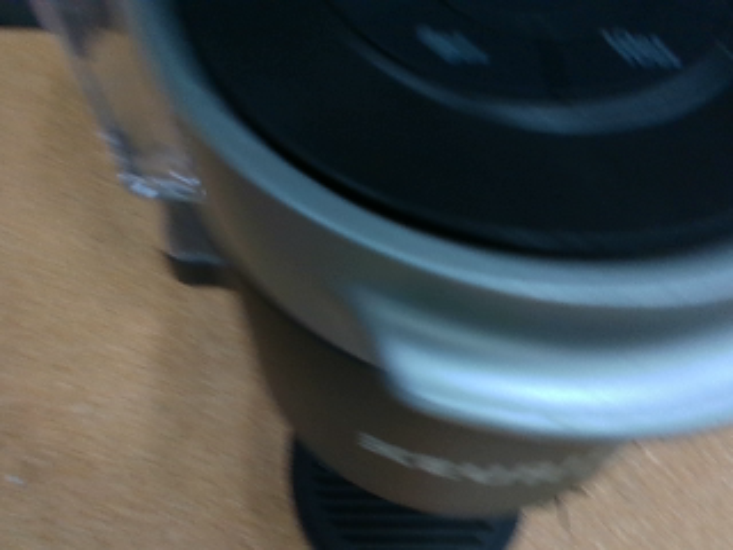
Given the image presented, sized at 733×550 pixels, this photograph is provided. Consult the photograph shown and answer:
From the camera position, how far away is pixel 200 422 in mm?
386

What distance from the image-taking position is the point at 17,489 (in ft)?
1.198

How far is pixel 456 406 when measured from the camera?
3.67 inches

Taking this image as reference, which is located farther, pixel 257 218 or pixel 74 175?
pixel 74 175

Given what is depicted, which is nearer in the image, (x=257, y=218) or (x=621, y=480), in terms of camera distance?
(x=257, y=218)

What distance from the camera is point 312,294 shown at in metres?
0.104

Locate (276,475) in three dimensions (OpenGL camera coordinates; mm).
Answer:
(-54, -107, -374)

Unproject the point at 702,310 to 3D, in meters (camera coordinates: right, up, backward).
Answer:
(0.040, -0.004, -0.087)

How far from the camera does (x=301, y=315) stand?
113 mm

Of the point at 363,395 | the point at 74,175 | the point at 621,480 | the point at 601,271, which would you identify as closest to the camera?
the point at 601,271

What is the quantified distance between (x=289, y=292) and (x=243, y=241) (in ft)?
0.034

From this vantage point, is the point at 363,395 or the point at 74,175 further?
the point at 74,175

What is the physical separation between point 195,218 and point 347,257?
301 millimetres

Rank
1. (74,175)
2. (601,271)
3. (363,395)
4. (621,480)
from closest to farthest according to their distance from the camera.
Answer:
1. (601,271)
2. (363,395)
3. (621,480)
4. (74,175)

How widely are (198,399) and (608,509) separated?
229mm

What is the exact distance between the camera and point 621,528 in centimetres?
36.8

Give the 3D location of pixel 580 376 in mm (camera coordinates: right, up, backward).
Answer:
(26, -13, -92)

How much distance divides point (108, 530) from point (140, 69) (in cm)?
24.3

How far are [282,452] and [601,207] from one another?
0.320 m

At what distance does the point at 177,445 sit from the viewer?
1.245 ft

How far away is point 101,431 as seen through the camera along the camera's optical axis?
1.251 ft

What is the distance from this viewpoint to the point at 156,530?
1.174 ft

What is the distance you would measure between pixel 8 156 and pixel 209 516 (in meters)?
0.277
